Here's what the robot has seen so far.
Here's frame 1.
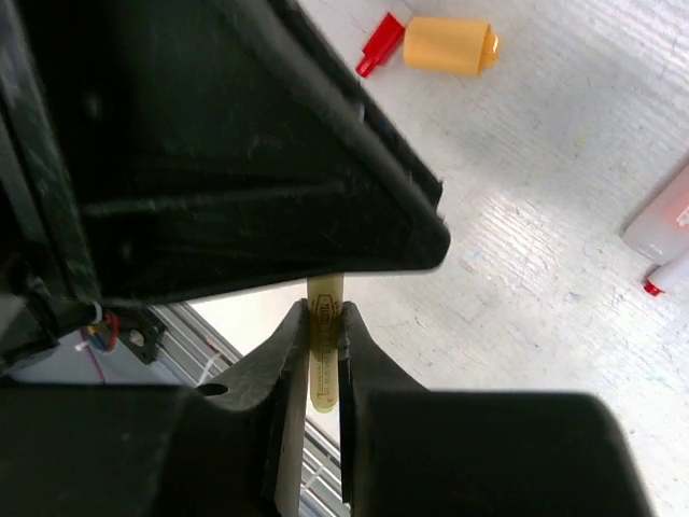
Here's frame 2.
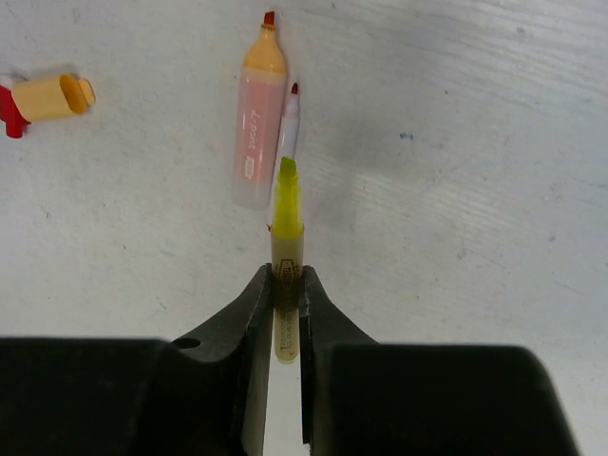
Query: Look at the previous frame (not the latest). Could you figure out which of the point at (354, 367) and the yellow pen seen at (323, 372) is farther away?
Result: The yellow pen seen at (323, 372).
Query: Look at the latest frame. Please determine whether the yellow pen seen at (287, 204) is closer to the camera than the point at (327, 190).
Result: Yes.
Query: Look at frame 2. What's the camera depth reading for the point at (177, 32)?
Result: About 0.198 m.
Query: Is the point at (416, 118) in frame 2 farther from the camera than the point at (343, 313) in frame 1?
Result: Yes.
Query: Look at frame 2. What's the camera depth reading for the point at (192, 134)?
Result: About 0.223 m.
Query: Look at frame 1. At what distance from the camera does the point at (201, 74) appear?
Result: About 0.069 m.
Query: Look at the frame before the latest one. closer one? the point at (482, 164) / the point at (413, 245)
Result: The point at (413, 245).
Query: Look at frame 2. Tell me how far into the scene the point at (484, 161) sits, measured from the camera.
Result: About 0.190 m.
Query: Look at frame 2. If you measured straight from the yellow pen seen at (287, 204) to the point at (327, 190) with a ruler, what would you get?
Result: About 0.102 m.
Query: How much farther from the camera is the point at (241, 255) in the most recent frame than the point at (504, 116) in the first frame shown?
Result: 0.041 m.
